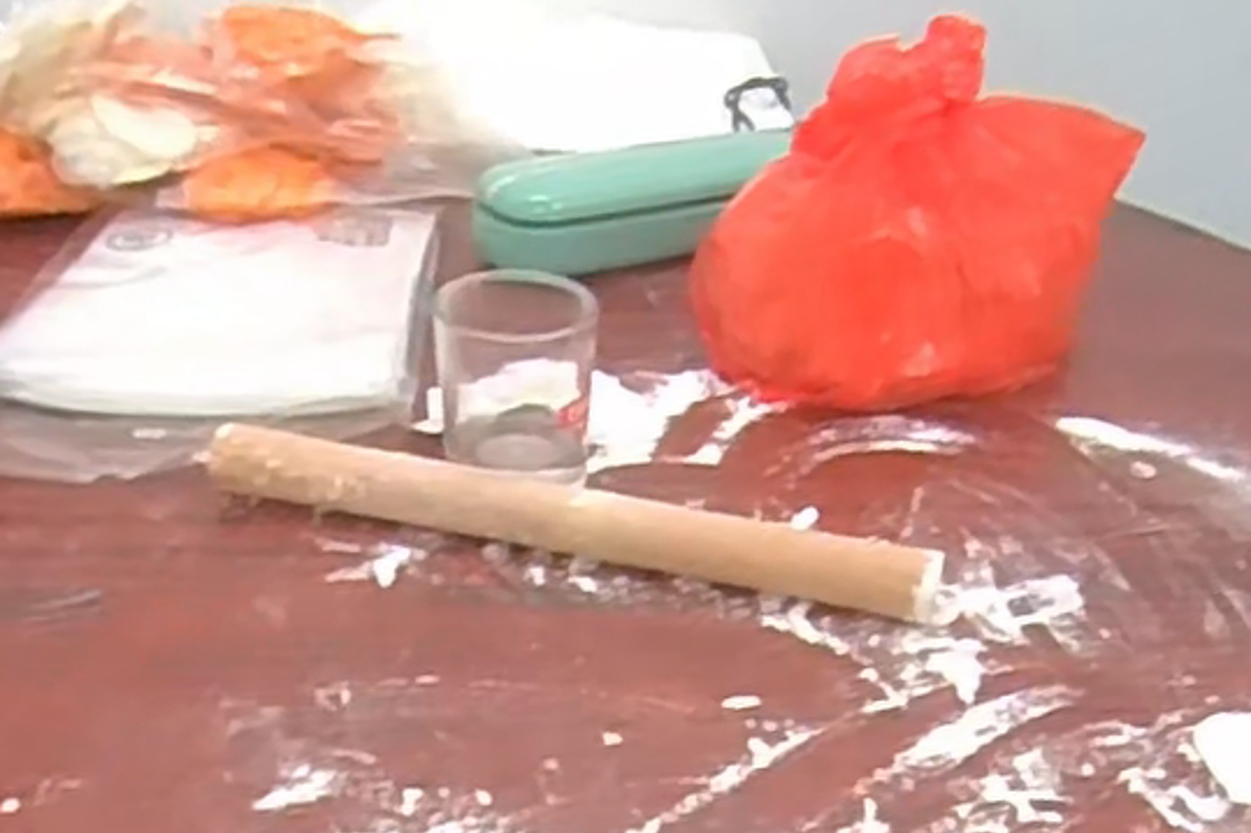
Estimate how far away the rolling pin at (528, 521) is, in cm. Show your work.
Edges: (203, 452), (939, 591)
True span ~ 29.5 cm
Apparent span = sqrt((939 - 203)**2 + (591 - 452)**2) = 749 px
Focal length ~ 1390 px
Depth = focal length * true span / apparent span = 1390 * 29.5 / 749 = 54.7 cm
